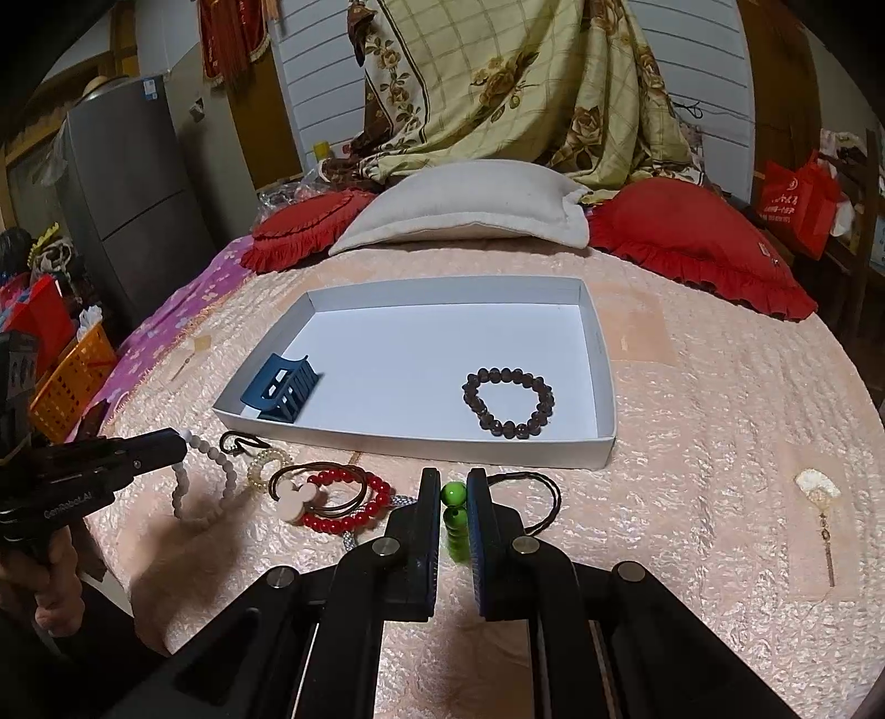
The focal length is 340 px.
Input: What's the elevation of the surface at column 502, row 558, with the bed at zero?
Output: It's 0.112 m up.
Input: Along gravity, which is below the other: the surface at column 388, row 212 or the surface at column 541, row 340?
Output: It's the surface at column 541, row 340.
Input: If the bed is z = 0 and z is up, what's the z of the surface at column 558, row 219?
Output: Its height is 0.054 m.
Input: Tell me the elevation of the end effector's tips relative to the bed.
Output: I'd estimate 0.080 m.
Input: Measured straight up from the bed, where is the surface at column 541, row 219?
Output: It's 0.053 m up.
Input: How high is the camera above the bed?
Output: It's 0.196 m up.
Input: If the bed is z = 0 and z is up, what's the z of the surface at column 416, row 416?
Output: It's 0.000 m up.
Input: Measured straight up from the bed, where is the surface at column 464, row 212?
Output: It's 0.060 m up.
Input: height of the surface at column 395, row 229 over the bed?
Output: It's 0.040 m up.
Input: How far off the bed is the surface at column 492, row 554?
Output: It's 0.112 m up.
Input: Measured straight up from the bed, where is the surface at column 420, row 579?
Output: Its height is 0.118 m.
